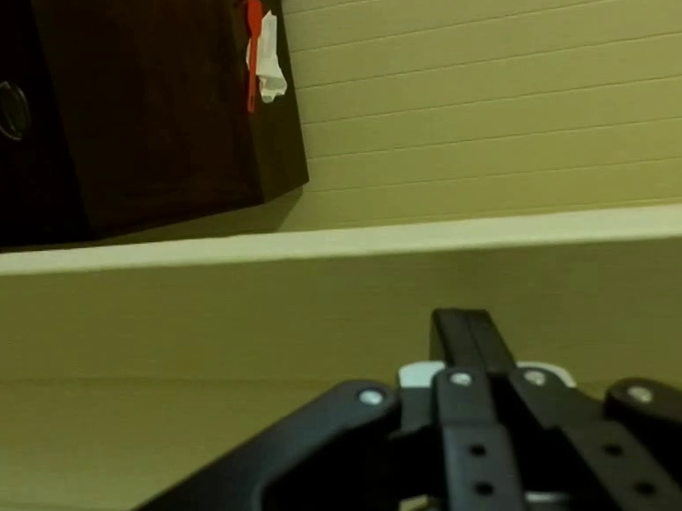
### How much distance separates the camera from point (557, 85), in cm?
134 centimetres

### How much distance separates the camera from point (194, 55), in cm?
119 centimetres

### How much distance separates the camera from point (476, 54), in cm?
137 centimetres

